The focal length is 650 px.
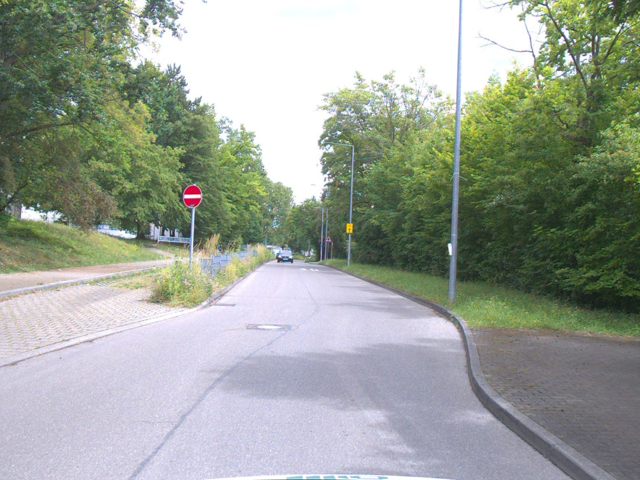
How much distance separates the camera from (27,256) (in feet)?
75.0

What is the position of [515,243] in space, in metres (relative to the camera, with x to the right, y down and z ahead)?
(5.93, 0.11, 19.74)

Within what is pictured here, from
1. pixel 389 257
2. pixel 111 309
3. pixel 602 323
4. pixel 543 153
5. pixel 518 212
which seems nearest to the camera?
pixel 602 323

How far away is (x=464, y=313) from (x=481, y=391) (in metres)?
7.00

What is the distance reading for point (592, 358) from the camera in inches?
340

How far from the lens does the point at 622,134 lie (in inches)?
527

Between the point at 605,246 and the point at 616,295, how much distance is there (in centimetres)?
103

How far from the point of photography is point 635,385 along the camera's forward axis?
6911 millimetres

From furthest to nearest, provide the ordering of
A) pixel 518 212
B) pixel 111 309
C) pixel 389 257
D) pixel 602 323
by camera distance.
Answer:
1. pixel 389 257
2. pixel 518 212
3. pixel 111 309
4. pixel 602 323

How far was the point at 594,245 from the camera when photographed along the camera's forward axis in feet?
46.4

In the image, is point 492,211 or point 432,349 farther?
point 492,211

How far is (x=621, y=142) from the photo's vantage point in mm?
13640

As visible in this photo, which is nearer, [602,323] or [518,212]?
[602,323]

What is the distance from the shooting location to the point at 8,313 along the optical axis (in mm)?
11520

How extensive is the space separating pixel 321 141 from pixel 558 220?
36333 mm

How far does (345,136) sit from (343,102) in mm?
5107

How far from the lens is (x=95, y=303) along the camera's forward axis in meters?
14.2

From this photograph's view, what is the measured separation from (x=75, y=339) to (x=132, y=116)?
18.8 meters

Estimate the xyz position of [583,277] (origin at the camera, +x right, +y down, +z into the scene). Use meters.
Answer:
(5.88, 0.79, 14.59)

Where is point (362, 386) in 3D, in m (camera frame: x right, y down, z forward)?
(0.46, 1.52, 7.07)

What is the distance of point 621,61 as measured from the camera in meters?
8.83

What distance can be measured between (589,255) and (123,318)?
9915mm

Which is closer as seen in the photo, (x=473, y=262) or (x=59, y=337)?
(x=59, y=337)
